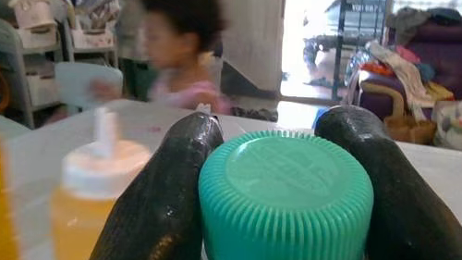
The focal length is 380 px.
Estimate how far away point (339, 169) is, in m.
0.07
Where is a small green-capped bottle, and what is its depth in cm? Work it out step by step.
Position in the image: (284, 230)
Edge pixels: (202, 226), (370, 226)
Apparent span = 370 - 202 = 168 px
True span ~ 2.7 cm
Depth = focal length * true span / apparent span = 380 * 2.7 / 168 = 6.1 cm
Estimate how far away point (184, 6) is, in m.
0.84
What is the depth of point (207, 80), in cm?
94.3
